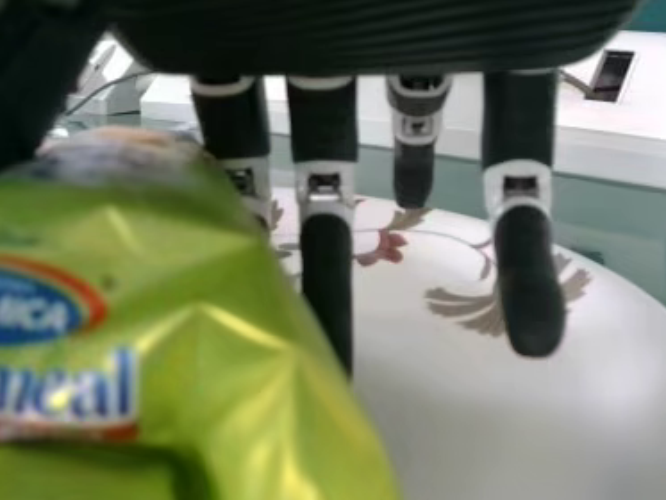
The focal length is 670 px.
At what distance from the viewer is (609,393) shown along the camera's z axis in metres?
0.140

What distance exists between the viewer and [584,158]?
0.415 metres

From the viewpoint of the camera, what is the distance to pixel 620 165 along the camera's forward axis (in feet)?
1.310

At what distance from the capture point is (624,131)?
39.8 cm

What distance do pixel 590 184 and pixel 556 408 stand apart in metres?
0.295

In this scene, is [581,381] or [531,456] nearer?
[531,456]

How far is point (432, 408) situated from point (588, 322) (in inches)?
2.11

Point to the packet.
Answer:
[88, 413]

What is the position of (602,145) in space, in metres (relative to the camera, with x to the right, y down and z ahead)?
(0.171, -0.067, 0.405)

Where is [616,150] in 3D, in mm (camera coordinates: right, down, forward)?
(179, -63, 399)

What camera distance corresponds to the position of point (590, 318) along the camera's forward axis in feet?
0.558

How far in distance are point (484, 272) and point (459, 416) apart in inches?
3.28

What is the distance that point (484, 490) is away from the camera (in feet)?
0.381

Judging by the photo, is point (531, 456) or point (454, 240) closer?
point (531, 456)

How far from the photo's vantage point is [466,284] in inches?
8.27

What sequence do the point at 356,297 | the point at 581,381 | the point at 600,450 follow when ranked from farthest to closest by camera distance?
the point at 356,297 → the point at 581,381 → the point at 600,450

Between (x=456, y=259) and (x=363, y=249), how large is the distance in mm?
38

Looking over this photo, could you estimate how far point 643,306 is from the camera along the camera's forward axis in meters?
0.161
